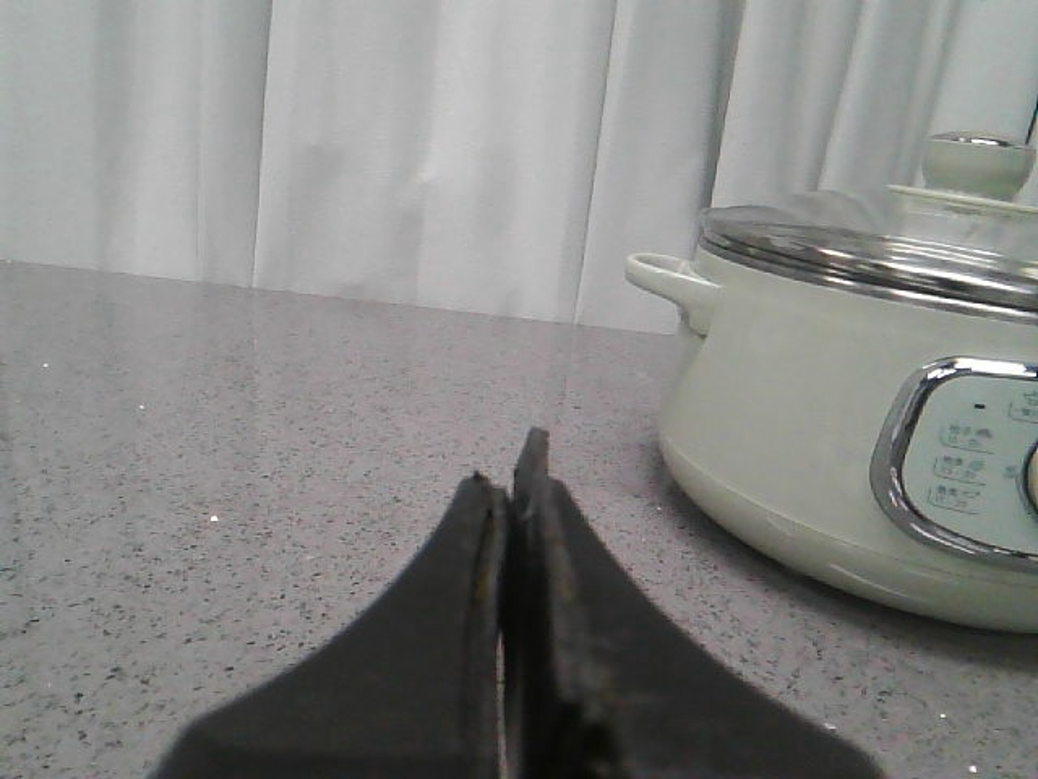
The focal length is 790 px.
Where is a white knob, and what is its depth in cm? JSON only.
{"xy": [975, 163], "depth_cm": 35.6}
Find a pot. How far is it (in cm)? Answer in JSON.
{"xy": [849, 421], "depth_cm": 30.5}
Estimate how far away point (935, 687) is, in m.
0.29
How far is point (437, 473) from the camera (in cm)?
41.7
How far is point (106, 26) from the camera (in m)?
0.70
